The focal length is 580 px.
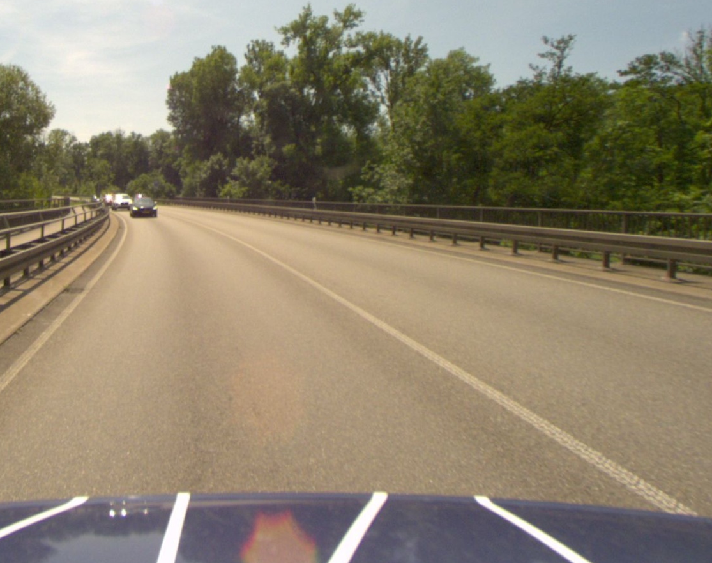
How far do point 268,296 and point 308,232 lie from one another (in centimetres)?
1413

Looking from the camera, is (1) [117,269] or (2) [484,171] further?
(2) [484,171]

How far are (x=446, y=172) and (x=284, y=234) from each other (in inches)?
988

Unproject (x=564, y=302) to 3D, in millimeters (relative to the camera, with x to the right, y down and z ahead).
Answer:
(2743, 230, 9556)

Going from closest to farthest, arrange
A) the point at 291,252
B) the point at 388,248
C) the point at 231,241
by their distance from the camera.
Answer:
the point at 291,252
the point at 388,248
the point at 231,241

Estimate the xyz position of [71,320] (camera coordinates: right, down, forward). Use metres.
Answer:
(-3.86, 0.61, 7.40)

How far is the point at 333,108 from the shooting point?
78.7 meters

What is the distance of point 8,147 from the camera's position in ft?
119

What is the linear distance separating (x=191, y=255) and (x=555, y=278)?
858cm

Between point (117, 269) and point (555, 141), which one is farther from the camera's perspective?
point (555, 141)

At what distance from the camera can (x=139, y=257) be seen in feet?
49.6

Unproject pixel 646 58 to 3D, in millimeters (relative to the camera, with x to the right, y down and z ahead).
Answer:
(23894, -19576, 57579)

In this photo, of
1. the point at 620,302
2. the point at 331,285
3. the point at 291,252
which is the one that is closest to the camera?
the point at 620,302

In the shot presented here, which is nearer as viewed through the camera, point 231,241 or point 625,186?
point 231,241

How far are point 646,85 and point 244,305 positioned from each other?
5589 centimetres

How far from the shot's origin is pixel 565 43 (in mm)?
39600

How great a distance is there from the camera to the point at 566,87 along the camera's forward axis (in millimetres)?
38827

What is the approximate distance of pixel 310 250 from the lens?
16.8m

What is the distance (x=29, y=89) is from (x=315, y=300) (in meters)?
34.3

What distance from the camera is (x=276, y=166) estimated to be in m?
78.2

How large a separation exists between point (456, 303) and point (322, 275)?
327 cm

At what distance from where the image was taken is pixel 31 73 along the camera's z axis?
111ft

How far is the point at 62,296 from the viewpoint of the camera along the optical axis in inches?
348
